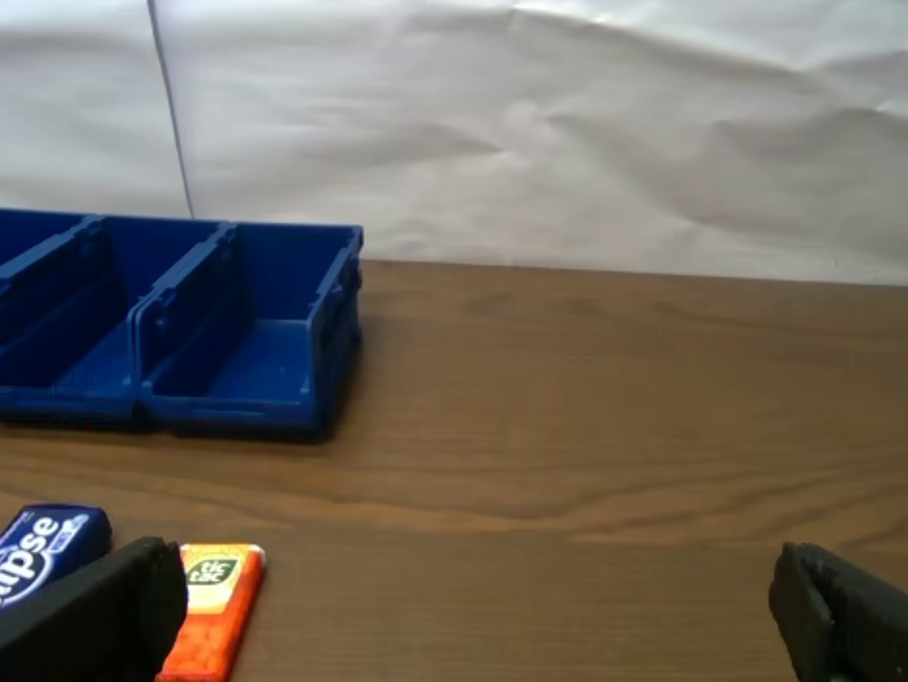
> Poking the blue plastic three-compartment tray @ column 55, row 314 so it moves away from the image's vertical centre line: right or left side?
right
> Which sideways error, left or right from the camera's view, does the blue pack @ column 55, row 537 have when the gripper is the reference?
left
